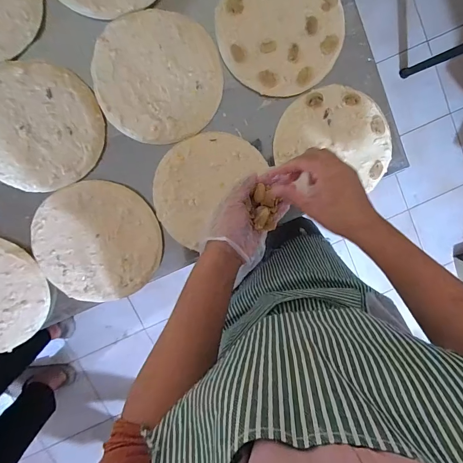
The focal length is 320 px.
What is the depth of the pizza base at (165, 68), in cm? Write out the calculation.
Edge pixels: (156, 8), (156, 145)
Actual span ≈ 22.2 cm
Apparent span = 145 - 8 = 137 px
Distance from the camera = focal length × actual span / apparent span = 320 × 22.2 / 137 = 51.9 cm
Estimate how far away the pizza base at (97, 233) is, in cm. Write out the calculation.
Edge pixels: (30, 241), (163, 241)
Actual span ≈ 22.4 cm
Apparent span = 163 - 30 = 133 px
Distance from the camera = focal length × actual span / apparent span = 320 × 22.4 / 133 = 53.9 cm
